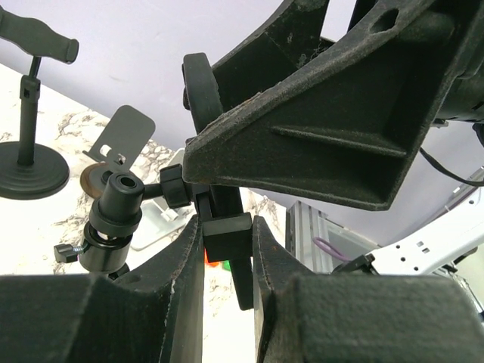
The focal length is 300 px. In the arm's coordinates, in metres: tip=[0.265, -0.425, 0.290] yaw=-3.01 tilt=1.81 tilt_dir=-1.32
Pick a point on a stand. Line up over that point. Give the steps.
Stand: pixel (34, 170)
Spot straight below the gripper: (231, 222)
Gap right in the image ≈ -0.213 m
Gap up in the image ≈ 0.249 m
Image right, in the arm's axes = (cos(yaw), sin(yaw)) = (cos(-3.01), sin(-3.01)) = (-0.991, -0.131)
Image up, in the arm's axes = (-sin(yaw), cos(yaw)) = (0.131, -0.991)
Move = gap right × image right + gap up × image up = -0.213 × (-0.991, -0.131) + 0.249 × (0.131, -0.991) = (0.244, -0.219) m
Goal = tip + move = (0.265, -0.425) + (0.244, -0.219) = (0.509, -0.644) m
Distance to move = √(0.244² + (-0.219)²) = 0.328 m
Lined up before the move (within 0.02 m)? 0.328 ≥ 0.02, so no
